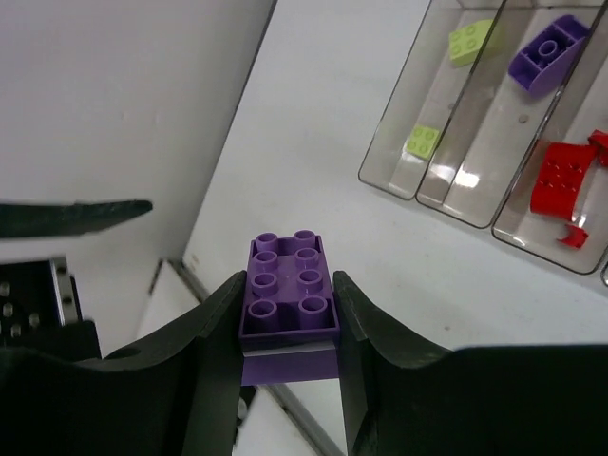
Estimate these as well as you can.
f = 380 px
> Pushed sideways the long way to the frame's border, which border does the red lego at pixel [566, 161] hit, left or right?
left
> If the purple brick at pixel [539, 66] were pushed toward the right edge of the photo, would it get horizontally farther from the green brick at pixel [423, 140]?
yes
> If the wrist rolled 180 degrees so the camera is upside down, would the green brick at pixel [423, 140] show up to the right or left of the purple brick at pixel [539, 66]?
right
